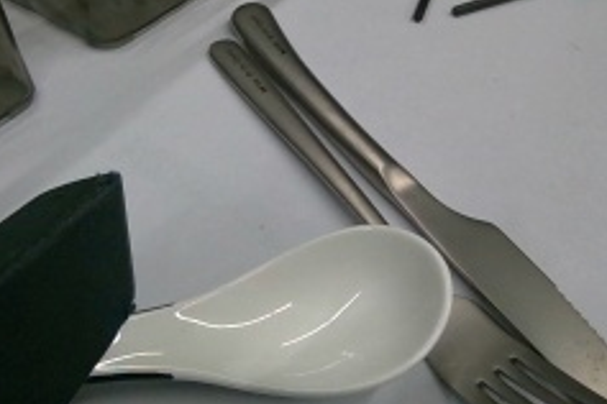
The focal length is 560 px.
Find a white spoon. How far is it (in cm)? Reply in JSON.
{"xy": [326, 320], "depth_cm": 14.1}
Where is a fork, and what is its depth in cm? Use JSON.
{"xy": [500, 374], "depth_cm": 14.1}
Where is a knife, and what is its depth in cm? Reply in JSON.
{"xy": [495, 267], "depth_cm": 16.3}
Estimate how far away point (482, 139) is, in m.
0.204
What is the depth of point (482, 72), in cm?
23.0
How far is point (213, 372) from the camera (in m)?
0.129
